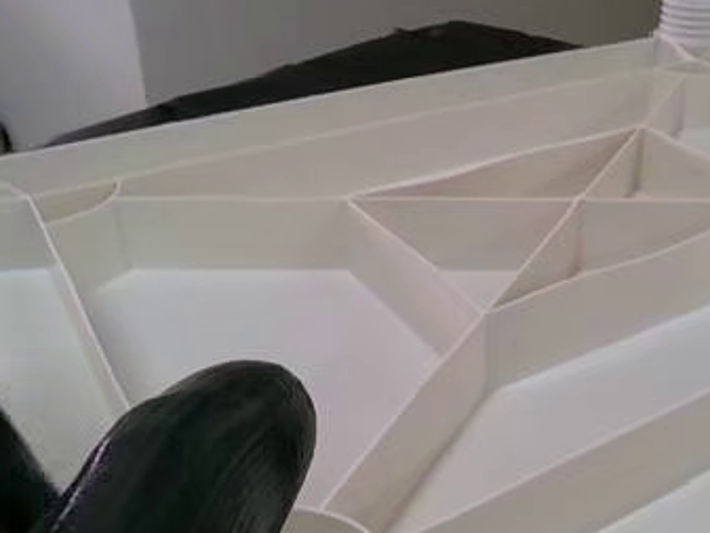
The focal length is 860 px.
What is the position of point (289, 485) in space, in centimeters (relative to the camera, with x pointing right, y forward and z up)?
(-0.7, 9.4, -2.4)

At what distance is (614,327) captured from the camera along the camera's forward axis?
0.847 ft

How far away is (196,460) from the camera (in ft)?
0.24

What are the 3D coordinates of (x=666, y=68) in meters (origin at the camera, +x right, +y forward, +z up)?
(0.165, 0.441, 0.105)

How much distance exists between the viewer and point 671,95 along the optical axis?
0.43 metres

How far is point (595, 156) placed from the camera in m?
0.39

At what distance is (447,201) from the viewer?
0.31 meters

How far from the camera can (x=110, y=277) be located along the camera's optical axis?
0.31 metres

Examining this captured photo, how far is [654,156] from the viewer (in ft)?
1.28

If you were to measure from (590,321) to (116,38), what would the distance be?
76.5 cm

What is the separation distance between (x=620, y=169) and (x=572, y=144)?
0.03 meters

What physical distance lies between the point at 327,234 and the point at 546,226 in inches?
3.17

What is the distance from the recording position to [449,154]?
1.233 feet

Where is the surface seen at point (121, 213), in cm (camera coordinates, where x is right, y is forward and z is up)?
(-8.0, 30.7, 1.8)

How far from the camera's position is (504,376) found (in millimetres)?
241

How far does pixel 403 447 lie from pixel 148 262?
0.465 feet
